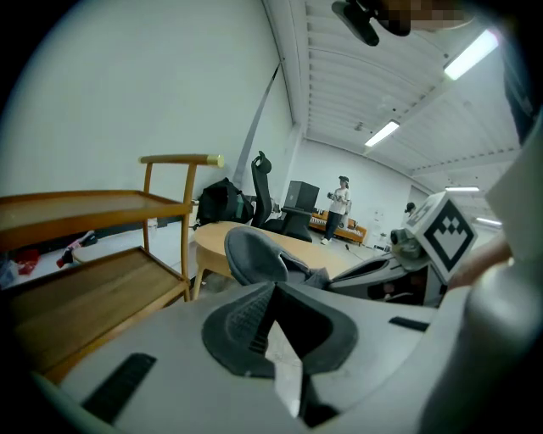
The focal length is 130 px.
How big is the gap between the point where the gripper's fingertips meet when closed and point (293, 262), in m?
0.07

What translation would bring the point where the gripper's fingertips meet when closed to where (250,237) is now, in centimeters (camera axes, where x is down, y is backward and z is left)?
(-1.8, -10.3, 4.9)

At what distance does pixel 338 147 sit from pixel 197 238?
440.8cm

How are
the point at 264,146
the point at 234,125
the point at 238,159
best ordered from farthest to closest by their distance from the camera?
the point at 264,146, the point at 238,159, the point at 234,125

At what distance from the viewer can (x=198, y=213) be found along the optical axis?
872 mm

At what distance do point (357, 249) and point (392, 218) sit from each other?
1.92m

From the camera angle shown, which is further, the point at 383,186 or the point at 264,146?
the point at 383,186

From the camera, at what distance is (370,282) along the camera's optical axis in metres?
0.11

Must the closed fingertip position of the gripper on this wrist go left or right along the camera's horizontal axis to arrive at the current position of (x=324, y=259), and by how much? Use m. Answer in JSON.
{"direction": "right", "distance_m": 0.304}

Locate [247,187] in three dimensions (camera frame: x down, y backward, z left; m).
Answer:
(-0.379, -1.604, 0.352)

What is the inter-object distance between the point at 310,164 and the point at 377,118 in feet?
7.16

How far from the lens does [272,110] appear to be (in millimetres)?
1515

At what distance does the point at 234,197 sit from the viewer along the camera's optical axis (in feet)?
2.92

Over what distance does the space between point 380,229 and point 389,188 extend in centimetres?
139.3

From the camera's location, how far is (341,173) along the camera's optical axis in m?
3.58

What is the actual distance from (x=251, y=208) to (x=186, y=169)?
0.60m

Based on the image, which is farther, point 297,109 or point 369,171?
point 369,171

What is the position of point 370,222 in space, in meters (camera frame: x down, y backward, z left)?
(0.175, -3.530, -3.049)

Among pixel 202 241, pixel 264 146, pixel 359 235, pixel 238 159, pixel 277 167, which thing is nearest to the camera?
pixel 202 241

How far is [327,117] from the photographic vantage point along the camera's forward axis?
8.464ft

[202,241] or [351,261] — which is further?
[351,261]

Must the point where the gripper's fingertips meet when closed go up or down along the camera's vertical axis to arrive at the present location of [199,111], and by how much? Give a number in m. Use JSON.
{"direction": "up", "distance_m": 0.725}

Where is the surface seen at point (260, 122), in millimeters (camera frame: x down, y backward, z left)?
(-1136, -1323, 175)

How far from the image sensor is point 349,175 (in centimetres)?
354.3

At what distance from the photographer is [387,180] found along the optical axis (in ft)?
10.91

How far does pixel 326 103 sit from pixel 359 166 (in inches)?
87.76

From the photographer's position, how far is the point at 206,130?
73.6 centimetres
